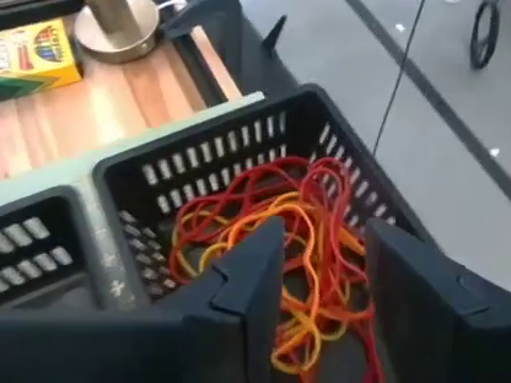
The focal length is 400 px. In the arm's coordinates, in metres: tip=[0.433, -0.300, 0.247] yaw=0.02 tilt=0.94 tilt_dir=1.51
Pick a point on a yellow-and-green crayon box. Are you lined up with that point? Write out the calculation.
Yellow-and-green crayon box: at (22, 59)
Spot straight below the gripper: (297, 305)
Error right in the image ≈ -0.271 m
Error up in the image ≈ 0.268 m
Image right, in the arm's axes = (cos(yaw), sin(yaw)) = (cos(0.02), sin(0.02)) = (1.000, 0.020)
Image up, in the arm's axes = (-sin(yaw), cos(yaw)) = (-0.020, 1.000)
Move = error right · image right + error up · image up = -0.271 · (1.000, 0.020) + 0.268 · (-0.020, 1.000) = (-0.276, 0.263) m
New position = tip + move = (0.433, -0.300) + (-0.276, 0.263) = (0.157, -0.037) m
Distance to move = √((-0.276)² + 0.263²) = 0.381 m
Lined up (within 0.02 m)? 0.381 ≥ 0.02, so no
